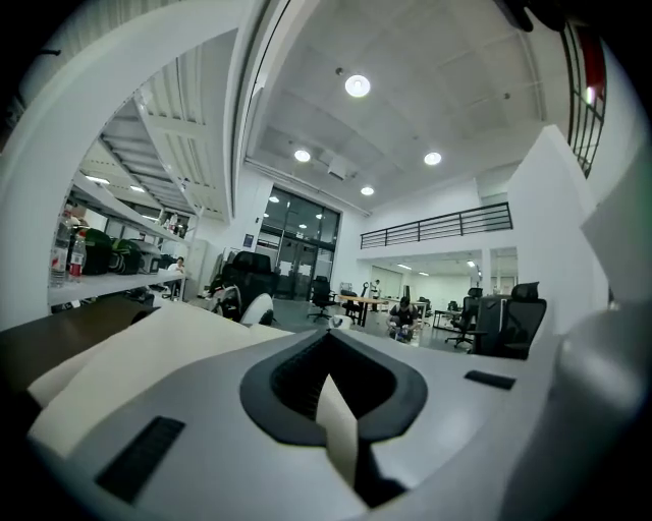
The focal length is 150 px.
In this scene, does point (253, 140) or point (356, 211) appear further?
point (356, 211)

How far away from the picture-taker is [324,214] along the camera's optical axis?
6.98m

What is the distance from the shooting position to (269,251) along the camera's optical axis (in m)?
5.67

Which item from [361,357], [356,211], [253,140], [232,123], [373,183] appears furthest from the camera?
[356,211]

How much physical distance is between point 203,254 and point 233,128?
157.77 inches

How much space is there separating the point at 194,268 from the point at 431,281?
9466 millimetres

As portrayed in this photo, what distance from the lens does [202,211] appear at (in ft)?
5.80

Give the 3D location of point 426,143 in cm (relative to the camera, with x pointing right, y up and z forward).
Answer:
(328.0, 365.6, 384.4)

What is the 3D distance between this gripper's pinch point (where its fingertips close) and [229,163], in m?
2.98

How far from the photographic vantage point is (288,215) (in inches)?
242.15

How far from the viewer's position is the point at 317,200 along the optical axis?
6532 millimetres

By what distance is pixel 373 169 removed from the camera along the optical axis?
5.56 metres

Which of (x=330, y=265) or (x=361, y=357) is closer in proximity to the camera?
(x=361, y=357)

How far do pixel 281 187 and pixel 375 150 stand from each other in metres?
3.88

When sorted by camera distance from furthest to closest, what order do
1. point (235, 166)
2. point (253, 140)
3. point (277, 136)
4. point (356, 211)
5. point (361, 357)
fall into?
point (356, 211) → point (277, 136) → point (253, 140) → point (235, 166) → point (361, 357)

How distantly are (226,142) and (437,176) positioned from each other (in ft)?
22.08

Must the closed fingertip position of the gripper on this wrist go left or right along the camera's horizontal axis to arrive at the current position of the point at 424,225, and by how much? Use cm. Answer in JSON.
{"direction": "right", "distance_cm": 353.3}

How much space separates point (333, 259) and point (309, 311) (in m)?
3.03

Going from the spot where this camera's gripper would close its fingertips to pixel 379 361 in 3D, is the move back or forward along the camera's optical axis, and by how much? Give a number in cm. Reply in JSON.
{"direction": "back", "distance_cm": 4.3}

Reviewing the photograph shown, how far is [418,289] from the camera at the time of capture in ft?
22.51

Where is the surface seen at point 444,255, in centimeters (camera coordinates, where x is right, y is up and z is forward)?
(393.1, -2.2, 436.6)

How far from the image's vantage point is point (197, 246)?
3929 millimetres

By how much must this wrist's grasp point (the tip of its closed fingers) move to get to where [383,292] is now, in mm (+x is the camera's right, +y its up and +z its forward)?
(2783, -1765, 6992)

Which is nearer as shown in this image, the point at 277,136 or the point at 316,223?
the point at 277,136

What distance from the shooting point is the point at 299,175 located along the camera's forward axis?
19.175ft

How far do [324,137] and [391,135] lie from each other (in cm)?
227.7

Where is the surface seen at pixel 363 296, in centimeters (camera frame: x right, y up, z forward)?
(102.3, -114.5, 409.9)
